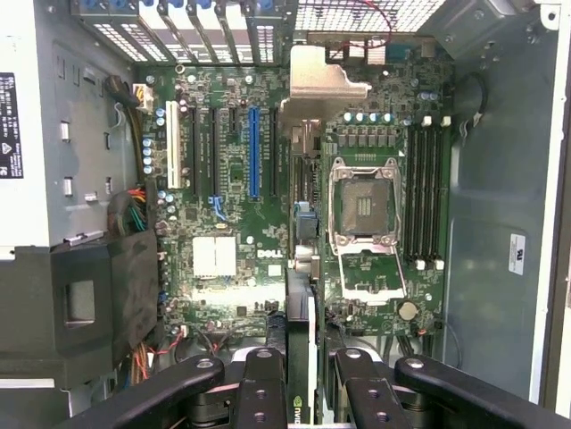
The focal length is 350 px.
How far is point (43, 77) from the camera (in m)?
0.220
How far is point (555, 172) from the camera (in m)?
0.224
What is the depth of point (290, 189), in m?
0.363
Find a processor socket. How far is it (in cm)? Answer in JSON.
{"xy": [365, 210], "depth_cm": 37.1}
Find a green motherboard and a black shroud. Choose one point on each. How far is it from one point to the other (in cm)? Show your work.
Green motherboard: at (224, 215), depth: about 36.8 cm
Black shroud: at (90, 296), depth: about 24.6 cm
Offset across the image: about 9.4 cm
Depth offset = 36.8 - 24.6 = 12.2 cm
Total distance = sqrt(offset across the image^2 + depth offset^2) = sqrt(9.4^2 + 12.2^2) = 15.4 cm
